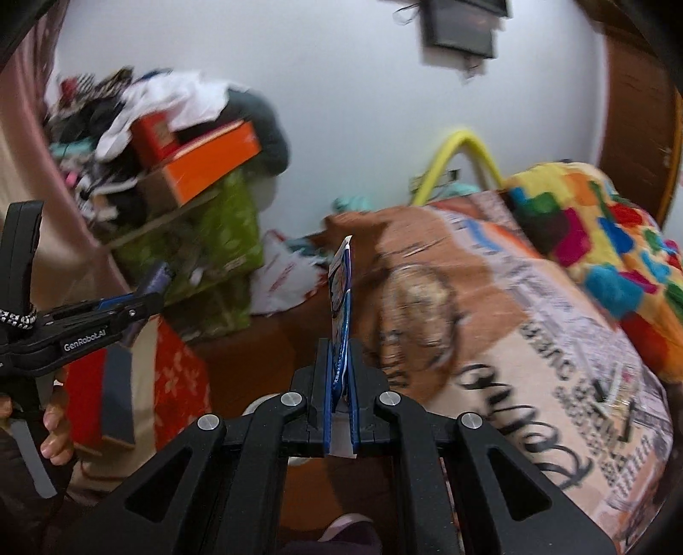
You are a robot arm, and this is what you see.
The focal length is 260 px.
<question>At what distance from the camera does point (437, 89) appear? In centimetres, please.</question>
<answer>Depth: 90.7 centimeters.</answer>
<question>At what distance from the camera does point (131, 360) appear? In centimetres, please.</question>
<answer>Depth: 52.8 centimeters.</answer>
<question>At what distance from the camera does point (291, 219) appear? In centimetres, please.</question>
<answer>Depth: 118.9 centimeters.</answer>
<question>At what distance from the camera does point (165, 358) appear? In centimetres, please.</question>
<answer>Depth: 58.8 centimeters.</answer>
